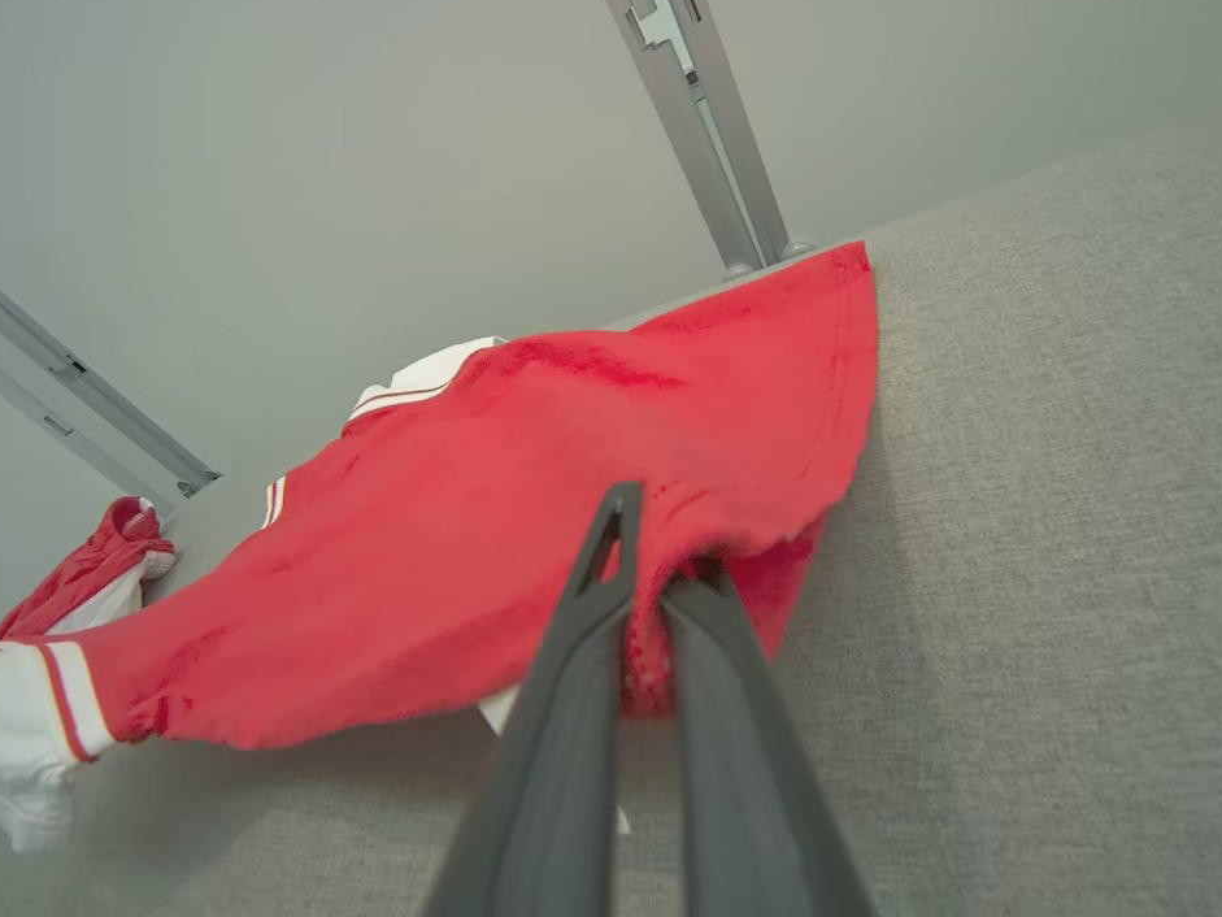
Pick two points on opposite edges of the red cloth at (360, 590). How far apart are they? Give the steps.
Real size ≈ 30.6 cm
Endpoints: (90, 668), (860, 447)
Apparent size = √((860 − 90)² + (668 − 447)²) = 801 px
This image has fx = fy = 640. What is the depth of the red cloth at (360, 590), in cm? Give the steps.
Distance = focal length × real size ÷ apparent size = 640 × 30.6 ÷ 801 = 24.4 cm
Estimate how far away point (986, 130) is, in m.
0.577
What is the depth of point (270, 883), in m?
0.234
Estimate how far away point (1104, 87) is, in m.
0.536
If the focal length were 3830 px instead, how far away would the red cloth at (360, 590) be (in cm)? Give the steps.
Distance = focal length × real size ÷ apparent size = 3830 × 30.6 ÷ 801 = 146.3 cm
